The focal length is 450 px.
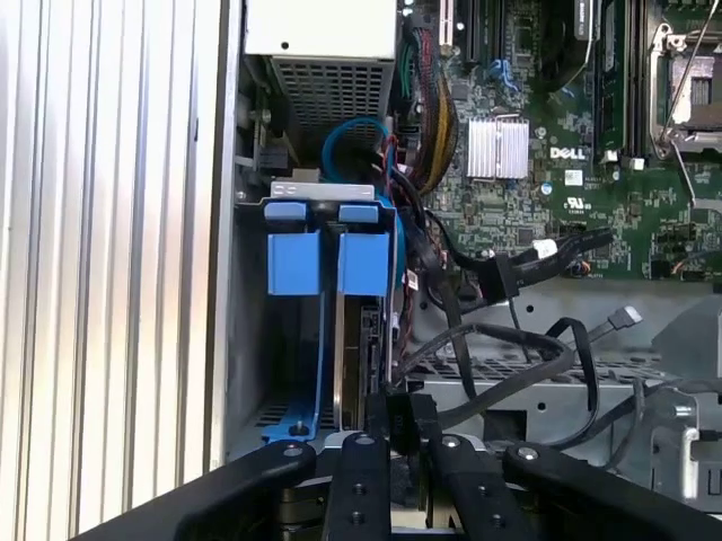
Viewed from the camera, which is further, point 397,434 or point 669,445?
point 669,445

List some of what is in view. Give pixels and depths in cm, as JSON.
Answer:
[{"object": "blue-framed silver-grey hard drive", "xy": [358, 328], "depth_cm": 19.4}, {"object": "grey metal drive cage", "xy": [251, 361], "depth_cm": 23.2}]

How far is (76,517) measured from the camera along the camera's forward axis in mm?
336

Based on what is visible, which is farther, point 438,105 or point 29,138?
point 29,138

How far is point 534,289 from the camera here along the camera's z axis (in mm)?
337

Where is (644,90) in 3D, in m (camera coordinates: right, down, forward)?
(0.206, -0.135, 0.322)

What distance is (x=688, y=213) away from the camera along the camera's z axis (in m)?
0.33

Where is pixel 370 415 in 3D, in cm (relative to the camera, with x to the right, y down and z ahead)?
(0.3, 4.3, 13.7)

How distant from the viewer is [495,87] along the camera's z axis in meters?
0.33

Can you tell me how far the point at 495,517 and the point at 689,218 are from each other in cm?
34.5

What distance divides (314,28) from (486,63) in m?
0.19

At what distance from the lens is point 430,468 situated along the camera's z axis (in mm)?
112

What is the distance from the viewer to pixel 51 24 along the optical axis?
0.34m

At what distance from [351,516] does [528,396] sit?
0.633ft

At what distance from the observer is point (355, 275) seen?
0.619 ft

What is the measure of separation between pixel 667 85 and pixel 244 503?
0.40 metres

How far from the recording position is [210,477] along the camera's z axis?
0.10 metres
